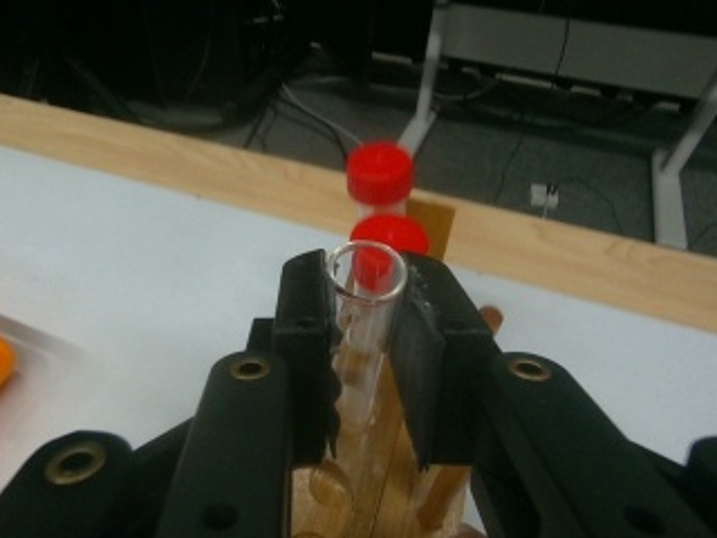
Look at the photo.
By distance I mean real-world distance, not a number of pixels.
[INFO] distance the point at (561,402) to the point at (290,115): 175.8 centimeters
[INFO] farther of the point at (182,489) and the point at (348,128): the point at (348,128)
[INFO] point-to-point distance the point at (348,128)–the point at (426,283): 165.2 centimeters
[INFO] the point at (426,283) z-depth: 8.8 centimeters
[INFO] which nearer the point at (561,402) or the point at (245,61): the point at (561,402)
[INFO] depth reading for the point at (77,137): 42.2 centimeters
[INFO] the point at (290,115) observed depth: 170.9 centimeters
